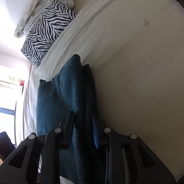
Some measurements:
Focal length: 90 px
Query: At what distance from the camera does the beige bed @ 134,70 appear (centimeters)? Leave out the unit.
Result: 11.9
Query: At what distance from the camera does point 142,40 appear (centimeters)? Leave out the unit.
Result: 11.1
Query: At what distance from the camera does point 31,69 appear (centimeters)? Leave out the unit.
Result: 89.4
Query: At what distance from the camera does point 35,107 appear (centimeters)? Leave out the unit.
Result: 43.1
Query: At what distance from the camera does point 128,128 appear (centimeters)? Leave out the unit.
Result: 10.9
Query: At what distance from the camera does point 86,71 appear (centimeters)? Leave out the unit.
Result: 17.6
